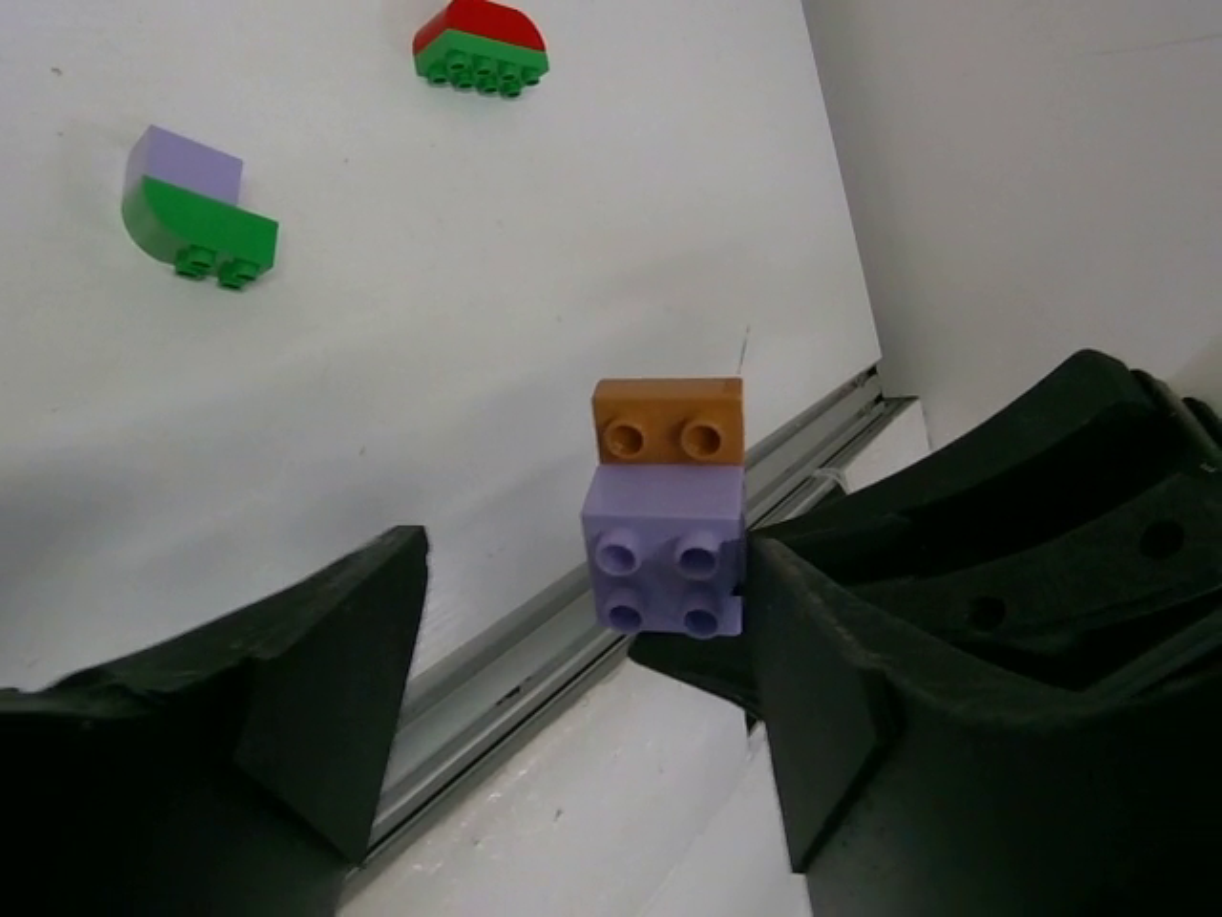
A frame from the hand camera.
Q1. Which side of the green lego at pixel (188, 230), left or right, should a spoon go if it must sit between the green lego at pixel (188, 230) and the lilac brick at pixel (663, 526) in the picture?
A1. right

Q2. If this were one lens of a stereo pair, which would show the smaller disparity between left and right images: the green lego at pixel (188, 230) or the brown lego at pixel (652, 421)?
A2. the green lego

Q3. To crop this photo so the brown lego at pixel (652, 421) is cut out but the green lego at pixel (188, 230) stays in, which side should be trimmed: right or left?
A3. right

